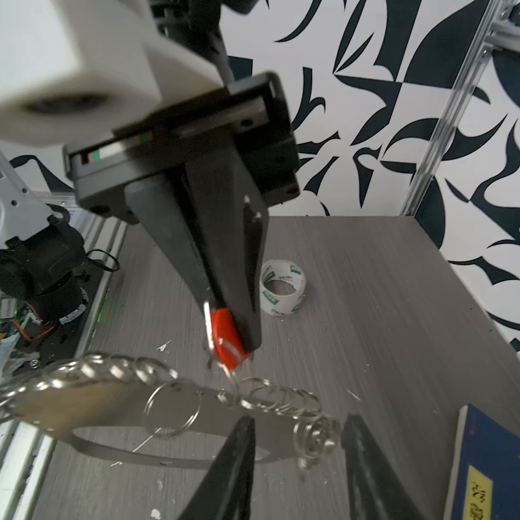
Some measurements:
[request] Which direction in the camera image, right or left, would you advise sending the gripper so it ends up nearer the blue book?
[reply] Right.
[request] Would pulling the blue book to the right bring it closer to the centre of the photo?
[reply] No.
